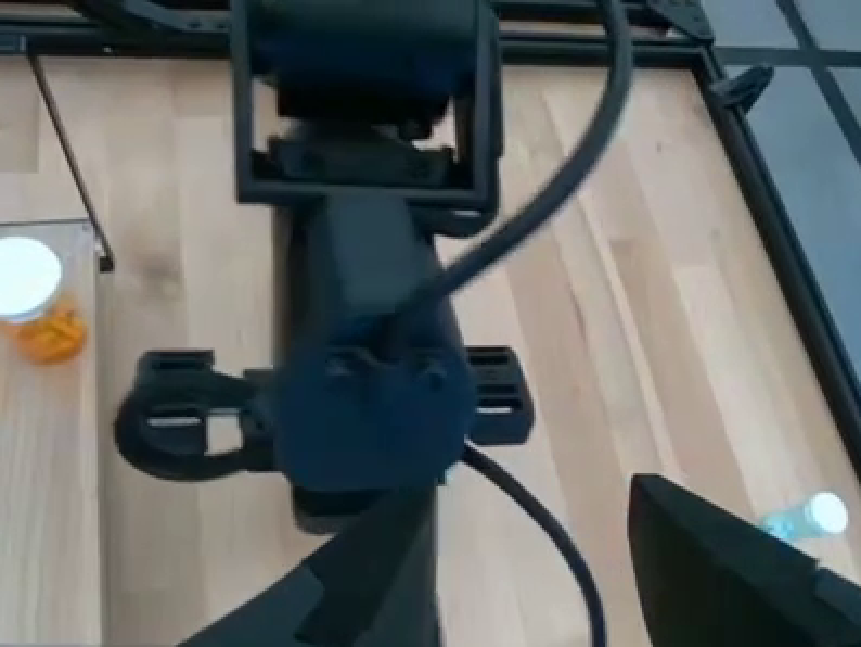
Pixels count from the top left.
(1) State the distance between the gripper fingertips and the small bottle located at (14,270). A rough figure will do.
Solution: 35 centimeters.
